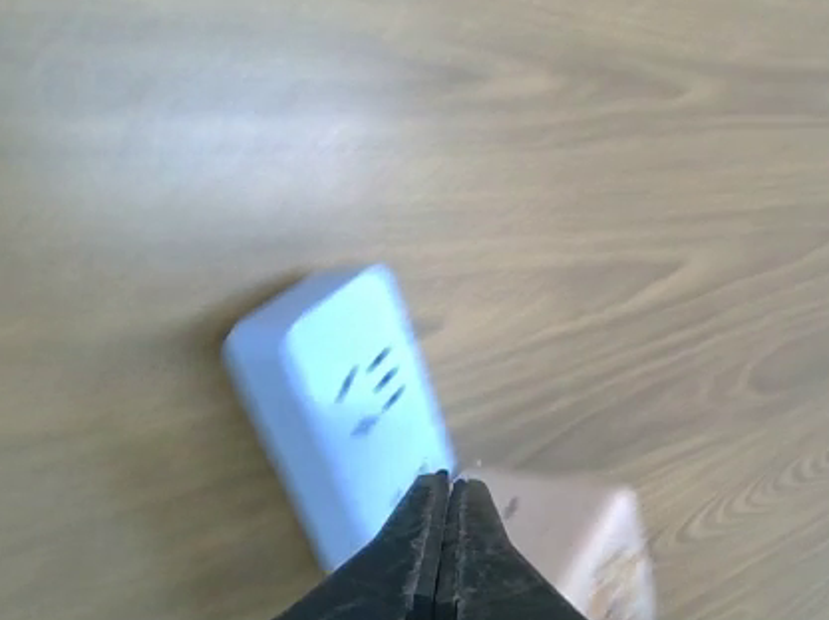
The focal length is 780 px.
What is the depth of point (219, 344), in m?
0.218
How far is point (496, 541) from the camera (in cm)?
10.7
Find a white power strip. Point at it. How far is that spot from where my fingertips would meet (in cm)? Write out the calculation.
Where the fingertips would meet: pixel (452, 491), depth ≈ 14.9 cm
White power strip: pixel (325, 364), depth ≈ 20.4 cm
Forward = object depth − fingertip depth = 20.4 − 14.9 = 5.5 cm
Right of the fingertips ≈ -3.5 cm
Down from the fingertips ≈ -2.7 cm
Total distance = √(forward² + right² + down²) = √(5.5² + (-3.5)² + (-2.7)²) = 7.1 cm
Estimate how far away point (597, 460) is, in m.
0.336
